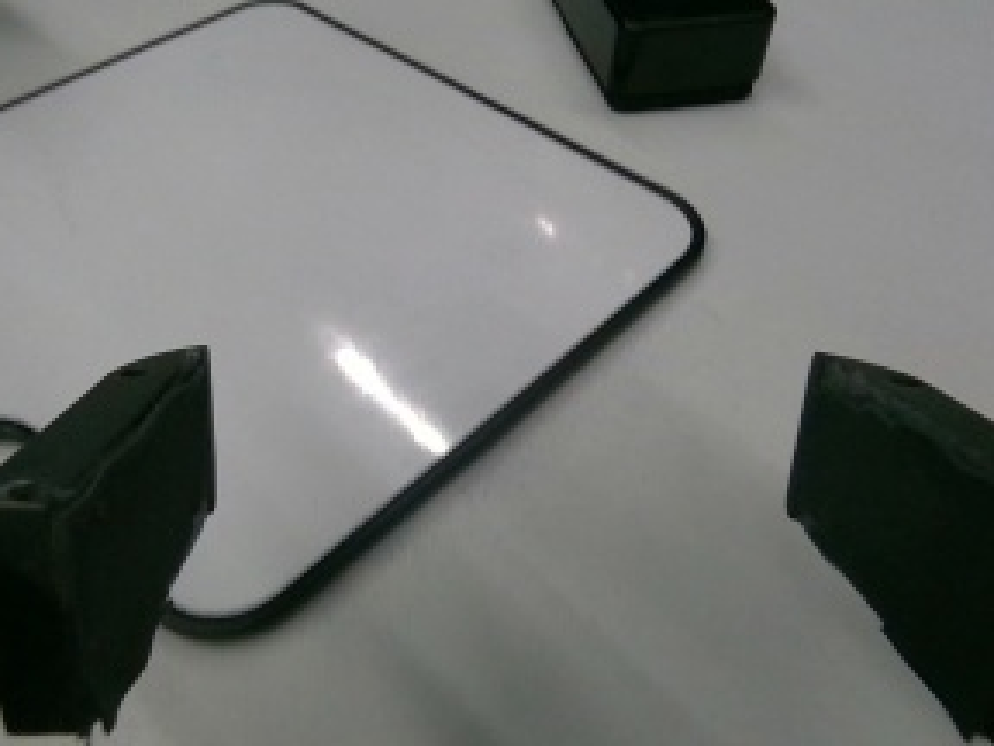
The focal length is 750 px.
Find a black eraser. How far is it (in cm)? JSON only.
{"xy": [664, 12], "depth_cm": 22.2}
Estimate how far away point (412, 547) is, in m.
0.144
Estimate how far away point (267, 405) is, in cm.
16.4
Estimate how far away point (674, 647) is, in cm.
13.0
